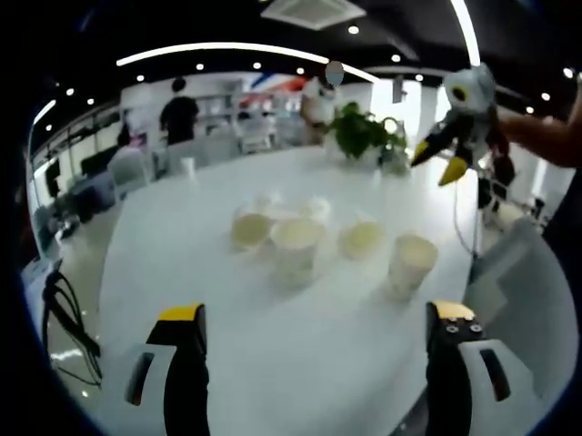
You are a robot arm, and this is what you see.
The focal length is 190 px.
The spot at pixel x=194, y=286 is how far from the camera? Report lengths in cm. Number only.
26.8

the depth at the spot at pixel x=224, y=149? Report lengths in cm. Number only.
102.7

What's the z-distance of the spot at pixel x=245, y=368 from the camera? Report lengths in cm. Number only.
17.0

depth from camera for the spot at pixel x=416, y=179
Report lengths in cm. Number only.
82.2

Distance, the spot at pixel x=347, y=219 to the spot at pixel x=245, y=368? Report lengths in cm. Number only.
38.6

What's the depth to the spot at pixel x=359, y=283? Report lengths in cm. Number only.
29.4

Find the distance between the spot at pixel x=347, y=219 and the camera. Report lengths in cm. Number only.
46.8

